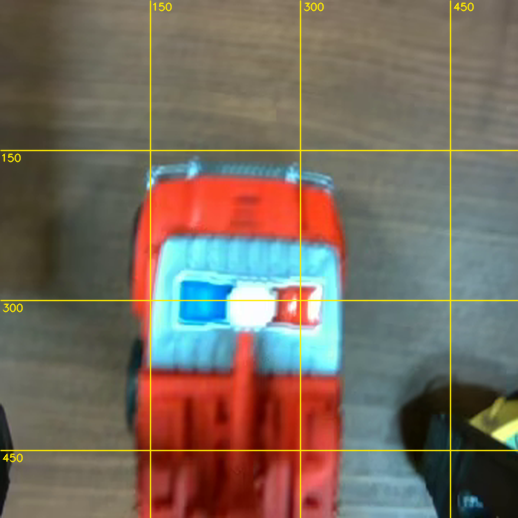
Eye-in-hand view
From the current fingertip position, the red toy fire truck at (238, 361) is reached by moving 0.3 centimetres to the right, 1.2 centimetres up and 0.6 centimetres forward.
